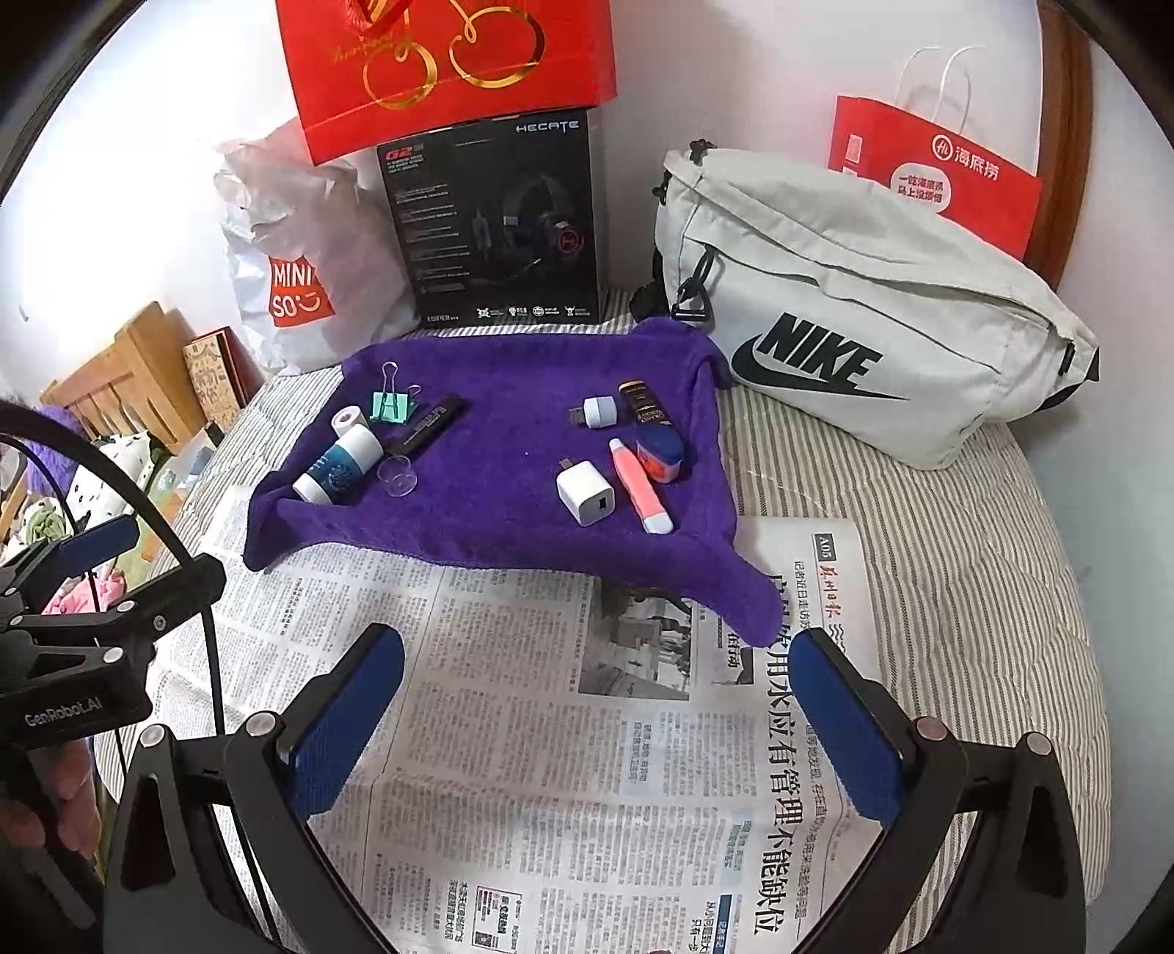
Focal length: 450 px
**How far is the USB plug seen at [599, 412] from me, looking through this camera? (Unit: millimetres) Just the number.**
332

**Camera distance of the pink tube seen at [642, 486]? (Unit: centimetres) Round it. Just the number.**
29

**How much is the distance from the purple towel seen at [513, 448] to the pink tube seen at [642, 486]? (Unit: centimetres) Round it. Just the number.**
11

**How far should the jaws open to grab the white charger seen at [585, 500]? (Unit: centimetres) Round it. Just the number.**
3

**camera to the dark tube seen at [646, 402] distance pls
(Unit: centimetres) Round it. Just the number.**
35

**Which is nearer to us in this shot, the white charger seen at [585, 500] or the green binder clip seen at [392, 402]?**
white charger

